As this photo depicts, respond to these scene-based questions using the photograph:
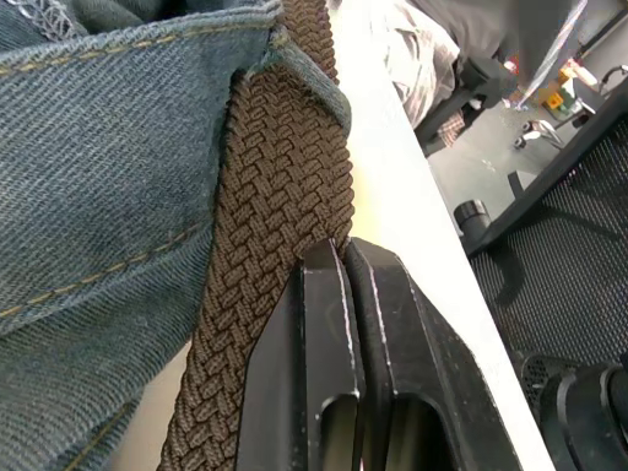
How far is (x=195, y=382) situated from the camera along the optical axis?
72mm

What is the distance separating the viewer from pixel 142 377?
0.083 metres

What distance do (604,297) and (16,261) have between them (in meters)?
0.493

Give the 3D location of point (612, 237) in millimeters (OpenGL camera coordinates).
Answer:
(281, -2, -456)

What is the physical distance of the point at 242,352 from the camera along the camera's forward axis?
7.6 cm

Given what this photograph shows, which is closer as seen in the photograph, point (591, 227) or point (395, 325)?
point (395, 325)

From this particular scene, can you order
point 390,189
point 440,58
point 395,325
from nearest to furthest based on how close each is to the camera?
point 395,325, point 390,189, point 440,58

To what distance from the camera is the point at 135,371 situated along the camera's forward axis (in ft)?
0.270

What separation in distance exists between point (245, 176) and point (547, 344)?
0.474 metres

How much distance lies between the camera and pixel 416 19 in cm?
88.6

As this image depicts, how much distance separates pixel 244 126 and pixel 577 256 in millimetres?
478

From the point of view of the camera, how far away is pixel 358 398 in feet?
0.196

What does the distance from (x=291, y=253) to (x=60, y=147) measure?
42mm

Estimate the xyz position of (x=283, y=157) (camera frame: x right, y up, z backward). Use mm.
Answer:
(-6, 16, -101)

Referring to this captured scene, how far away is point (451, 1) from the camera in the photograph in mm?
985

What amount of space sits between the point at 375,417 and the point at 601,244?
1.591 feet

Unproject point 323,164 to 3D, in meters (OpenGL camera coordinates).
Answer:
(0.002, 0.015, -0.105)

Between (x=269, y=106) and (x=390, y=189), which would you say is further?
(x=390, y=189)

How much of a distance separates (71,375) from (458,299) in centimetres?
14.9

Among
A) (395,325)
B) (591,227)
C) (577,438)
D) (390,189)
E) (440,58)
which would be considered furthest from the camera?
(440,58)

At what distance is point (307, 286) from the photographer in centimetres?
7.3

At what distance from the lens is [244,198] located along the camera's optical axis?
93mm
